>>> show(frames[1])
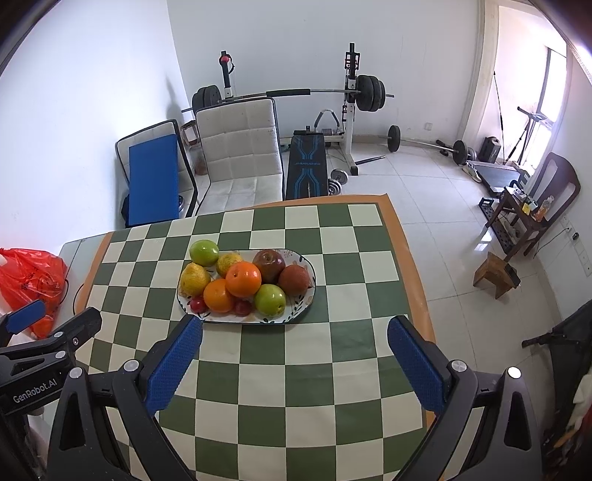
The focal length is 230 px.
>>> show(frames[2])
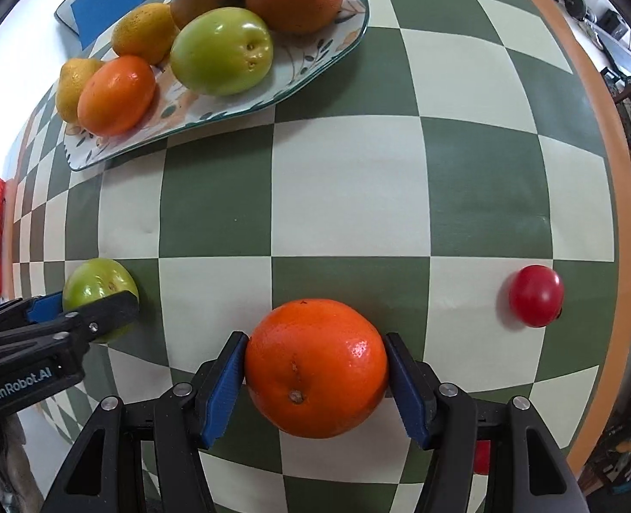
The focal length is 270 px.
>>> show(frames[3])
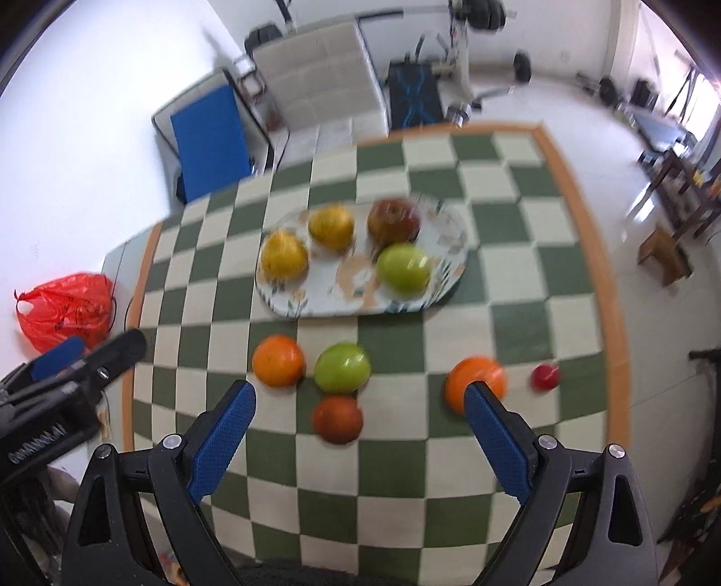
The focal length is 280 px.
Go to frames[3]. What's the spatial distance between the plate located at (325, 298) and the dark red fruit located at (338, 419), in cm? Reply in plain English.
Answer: Somewhere around 15.2 centimeters.
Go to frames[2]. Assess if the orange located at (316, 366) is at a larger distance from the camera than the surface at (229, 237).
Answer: No.
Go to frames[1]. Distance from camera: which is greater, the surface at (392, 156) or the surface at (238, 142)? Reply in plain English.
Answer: The surface at (392, 156).
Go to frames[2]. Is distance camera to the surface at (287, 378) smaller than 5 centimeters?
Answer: No.
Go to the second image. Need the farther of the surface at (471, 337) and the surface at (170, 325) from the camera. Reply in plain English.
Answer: The surface at (170, 325) is farther.
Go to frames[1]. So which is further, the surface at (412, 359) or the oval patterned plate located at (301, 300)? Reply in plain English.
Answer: the oval patterned plate located at (301, 300)
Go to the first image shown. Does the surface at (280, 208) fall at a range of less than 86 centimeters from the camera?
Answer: Yes.
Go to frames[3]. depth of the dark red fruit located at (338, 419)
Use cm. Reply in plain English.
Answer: The depth is 26.2 centimeters.
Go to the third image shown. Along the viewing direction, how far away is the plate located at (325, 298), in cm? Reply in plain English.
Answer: Approximately 34.7 centimeters.
